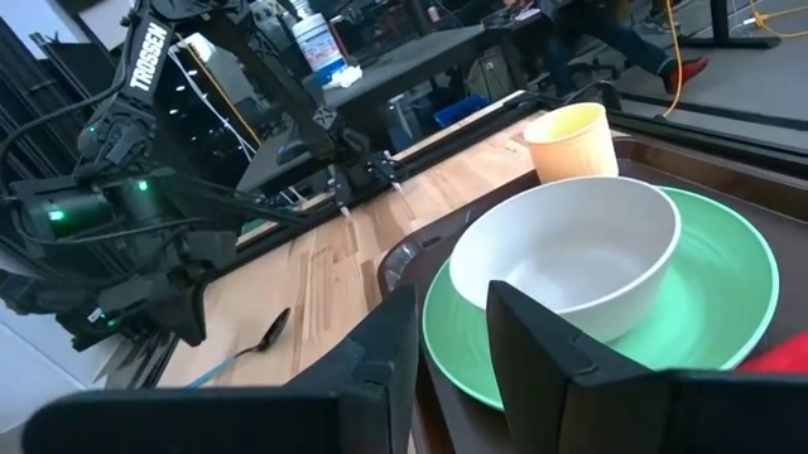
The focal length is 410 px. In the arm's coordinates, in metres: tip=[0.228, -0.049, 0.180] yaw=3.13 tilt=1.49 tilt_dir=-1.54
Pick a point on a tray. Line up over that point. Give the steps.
Tray: pixel (417, 252)
Going straight down, the gripper lands: below the picture
Error right in the picture ≈ -0.085 m
Error up in the picture ≈ 0.367 m
Picture right, in the arm's axes = (cos(yaw), sin(yaw)) = (cos(3.13), sin(3.13)) = (-1.000, 0.012)
Picture up, in the arm's axes = (-sin(yaw), cos(yaw)) = (-0.012, -1.000)
Move = error right × picture right + error up × picture up = -0.085 × (-1.000, 0.012) + 0.367 × (-0.012, -1.000) = (0.081, -0.368) m
New position = tip + move = (0.228, -0.049) + (0.081, -0.368) = (0.309, -0.417) m
Length of the move = √(0.081² + (-0.368)²) = 0.377 m
Lined up to begin with (within 0.02 m)? 0.377 ≥ 0.02, so no
